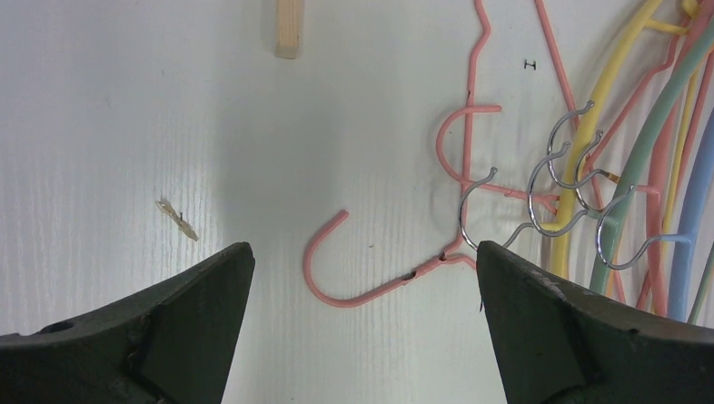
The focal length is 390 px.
Distance of the point at column 180, row 265 from the lens (cm)?
Answer: 23
Is it the point at column 153, row 156 or the point at column 443, row 380 that's closer to the camera?
Answer: point at column 153, row 156
How far from the camera would you say the point at column 467, row 293 is (cm)?
Answer: 27
Please give distance of the point at column 499, row 390 from the point at column 153, row 156. Report lengths in cm.
Answer: 28
Camera-to-point at column 229, row 241 range (cm)?
Answer: 23
Tell me the distance from the viewpoint to the point at column 273, row 236. Report lengths in cm.
Answer: 24
how far is the point at column 443, row 380 from the point at column 467, row 293 in real life
Report lengths in cm.
Answer: 6
